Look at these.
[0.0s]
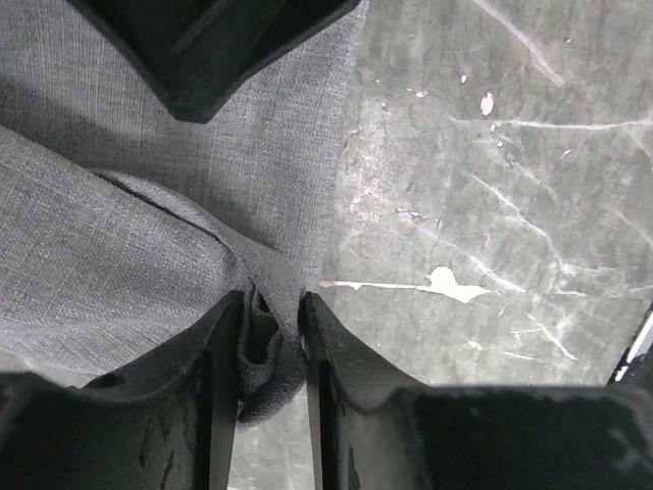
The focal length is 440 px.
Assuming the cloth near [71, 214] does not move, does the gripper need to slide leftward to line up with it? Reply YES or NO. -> YES.
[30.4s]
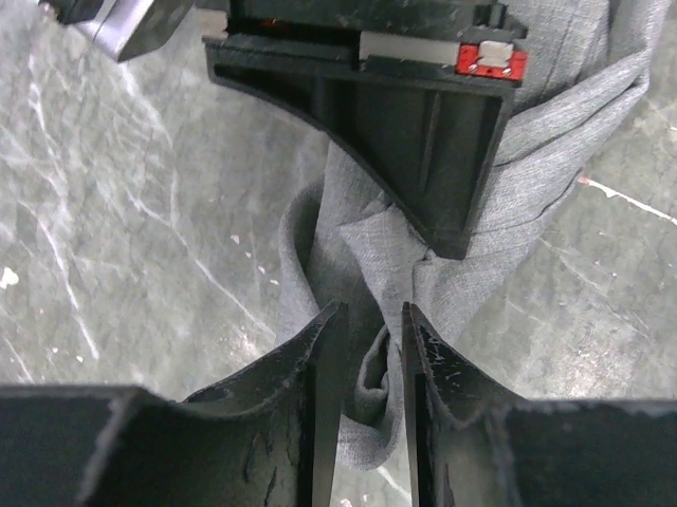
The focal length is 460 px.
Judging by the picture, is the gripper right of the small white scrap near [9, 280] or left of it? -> Right.
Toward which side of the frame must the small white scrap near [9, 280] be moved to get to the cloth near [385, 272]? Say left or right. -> Right.
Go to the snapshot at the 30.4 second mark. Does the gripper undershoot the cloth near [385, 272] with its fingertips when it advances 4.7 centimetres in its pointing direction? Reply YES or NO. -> NO.
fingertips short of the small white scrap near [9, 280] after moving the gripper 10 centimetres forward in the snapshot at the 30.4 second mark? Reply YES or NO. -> NO.
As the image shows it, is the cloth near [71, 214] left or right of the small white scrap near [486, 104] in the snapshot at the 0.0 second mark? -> Left.
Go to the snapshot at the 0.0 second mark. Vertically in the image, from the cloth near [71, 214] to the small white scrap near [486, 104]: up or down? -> Up.
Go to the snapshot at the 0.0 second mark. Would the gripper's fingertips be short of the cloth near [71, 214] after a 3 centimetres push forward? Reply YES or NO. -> NO.
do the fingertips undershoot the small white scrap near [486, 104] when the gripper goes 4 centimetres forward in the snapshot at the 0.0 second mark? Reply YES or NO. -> YES.
